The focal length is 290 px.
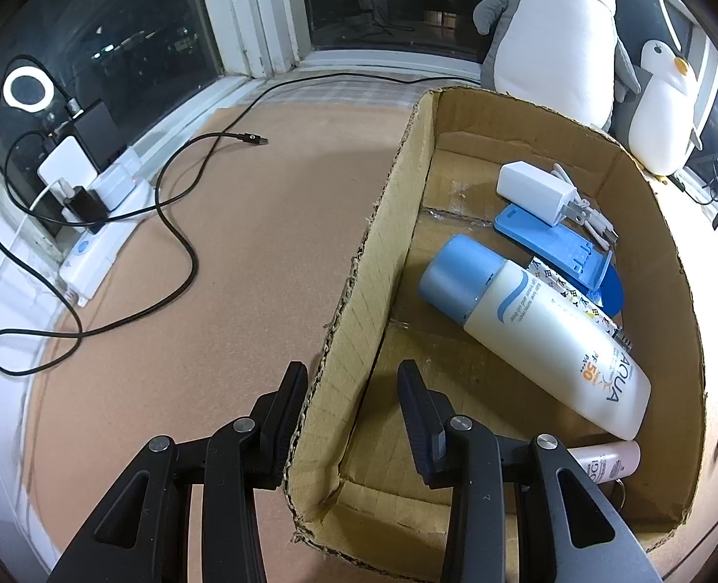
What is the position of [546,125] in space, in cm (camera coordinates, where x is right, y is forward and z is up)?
(14.6, 16.4, 12.8)

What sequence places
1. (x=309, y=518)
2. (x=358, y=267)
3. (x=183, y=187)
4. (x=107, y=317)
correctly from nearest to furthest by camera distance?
1. (x=309, y=518)
2. (x=358, y=267)
3. (x=107, y=317)
4. (x=183, y=187)

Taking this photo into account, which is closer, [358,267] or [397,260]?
[358,267]

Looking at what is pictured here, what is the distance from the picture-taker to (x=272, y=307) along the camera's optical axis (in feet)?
0.516

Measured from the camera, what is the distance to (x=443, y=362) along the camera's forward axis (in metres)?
0.131

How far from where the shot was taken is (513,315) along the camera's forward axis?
0.112 metres

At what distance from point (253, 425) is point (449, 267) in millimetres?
103

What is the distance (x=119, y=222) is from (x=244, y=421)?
23.0 cm

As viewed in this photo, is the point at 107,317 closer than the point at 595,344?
No

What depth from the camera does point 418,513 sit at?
9.0 cm

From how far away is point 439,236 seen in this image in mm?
170

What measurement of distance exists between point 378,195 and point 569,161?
0.166 metres

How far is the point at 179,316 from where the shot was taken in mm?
157

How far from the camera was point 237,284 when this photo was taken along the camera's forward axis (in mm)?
167

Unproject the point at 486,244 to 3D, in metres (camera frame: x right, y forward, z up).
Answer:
(0.077, 0.163, 0.028)

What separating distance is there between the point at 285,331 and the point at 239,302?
1.40 inches

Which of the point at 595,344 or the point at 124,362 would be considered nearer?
the point at 595,344

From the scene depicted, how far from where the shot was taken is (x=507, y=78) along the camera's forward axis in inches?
9.05

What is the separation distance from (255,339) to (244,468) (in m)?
0.095

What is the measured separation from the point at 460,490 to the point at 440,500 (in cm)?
6.2

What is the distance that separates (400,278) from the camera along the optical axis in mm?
156

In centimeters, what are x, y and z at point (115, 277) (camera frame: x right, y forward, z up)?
(-20.0, 17.9, 1.2)

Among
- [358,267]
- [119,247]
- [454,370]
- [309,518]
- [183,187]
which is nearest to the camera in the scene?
[309,518]
